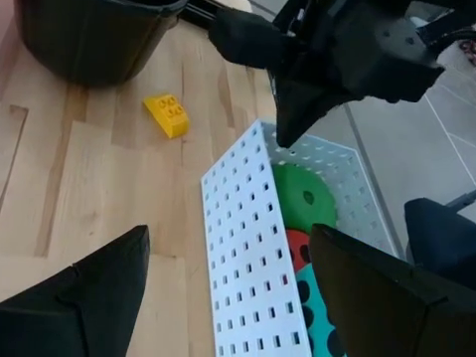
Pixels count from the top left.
### Which direction in the camera image, right or left, would you advise sending the gripper so it ends up nearer the yellow block at (166,109)?
left

### If I add a logo on one half, which half keeps it off the part of the black round pot at (91,38), right or left?
right

### Turning the camera which way, left or right, would succeed in moving the black round pot at (91,38) toward the centre of the frame?
left

